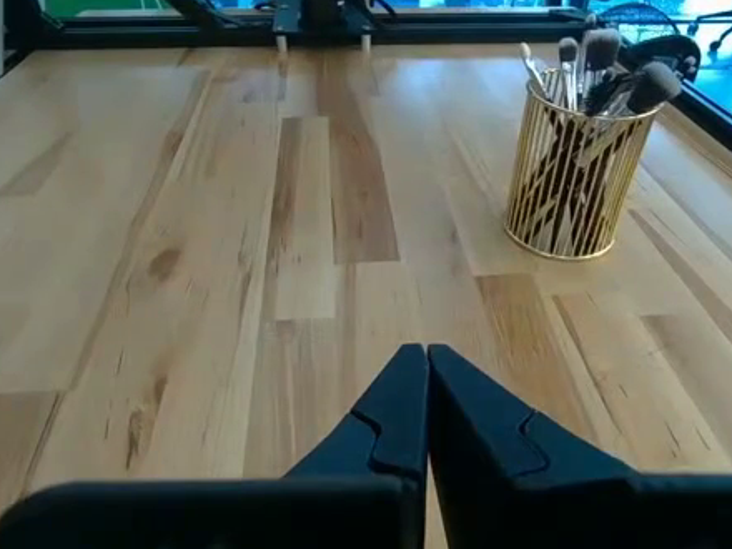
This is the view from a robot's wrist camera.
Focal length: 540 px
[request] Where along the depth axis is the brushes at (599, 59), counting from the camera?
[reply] It's about 33.2 cm away.
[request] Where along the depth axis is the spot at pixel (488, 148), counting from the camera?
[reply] It's about 47.8 cm away.
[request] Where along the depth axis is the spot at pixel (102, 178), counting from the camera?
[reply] It's about 43.6 cm away.
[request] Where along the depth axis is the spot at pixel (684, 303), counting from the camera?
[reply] It's about 32.3 cm away.
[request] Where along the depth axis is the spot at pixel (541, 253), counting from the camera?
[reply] It's about 35.9 cm away.
